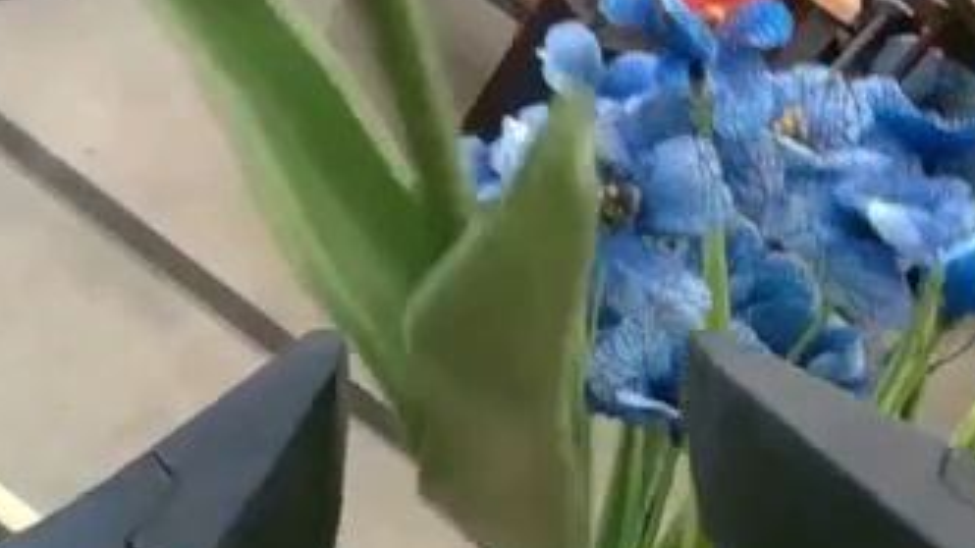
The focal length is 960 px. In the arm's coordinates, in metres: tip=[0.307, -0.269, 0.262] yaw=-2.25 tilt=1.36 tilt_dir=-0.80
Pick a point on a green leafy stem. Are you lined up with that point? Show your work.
Green leafy stem: pixel (428, 269)
Spot straight below the gripper: (540, 379)
Error right in the image: about -0.016 m
Error up in the image: about 0.005 m
Image right, in the arm's axes = (cos(yaw), sin(yaw)) = (cos(-2.25), sin(-2.25)) = (-0.628, -0.778)
Image up, in the arm's axes = (-sin(yaw), cos(yaw)) = (0.778, -0.628)
Move = error right * image right + error up * image up = -0.016 * (-0.628, -0.778) + 0.005 * (0.778, -0.628) = (0.014, 0.009) m
Target = tip + move = (0.307, -0.269) + (0.014, 0.009) = (0.321, -0.260) m
Distance to move = sqrt(0.014^2 + 0.009^2) = 0.017 m
Lined up (within 0.02 m)? 0.017 < 0.02, so yes
